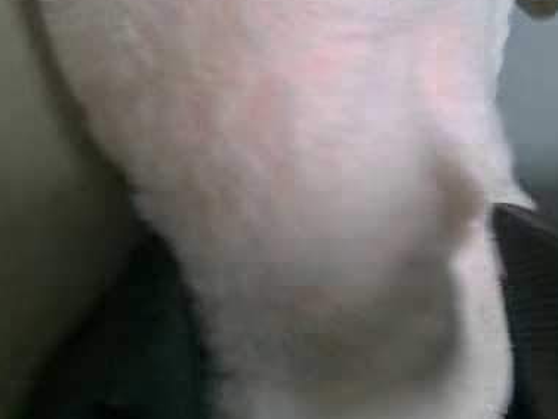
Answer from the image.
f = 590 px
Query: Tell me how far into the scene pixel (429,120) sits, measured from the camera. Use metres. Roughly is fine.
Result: about 0.09 metres
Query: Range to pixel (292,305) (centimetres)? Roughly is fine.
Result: about 8 centimetres
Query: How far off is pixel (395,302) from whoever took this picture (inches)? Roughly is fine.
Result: about 3 inches
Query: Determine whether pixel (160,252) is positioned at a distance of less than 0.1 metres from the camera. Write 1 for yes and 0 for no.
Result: 1
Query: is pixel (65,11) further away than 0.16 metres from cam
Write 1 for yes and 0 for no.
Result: 0
